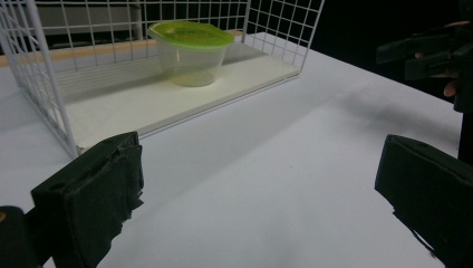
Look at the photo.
How wide does the container at pixel column 191, row 58 measure (cm)? Leave out the unit.
Answer:
9
What's the depth of the green lid in this frame (cm)? Leave out the unit.
Answer:
34
Checking: how far is the container at pixel column 191, row 58 from my camera right now (cm)? Leave out the unit.
Answer:
30
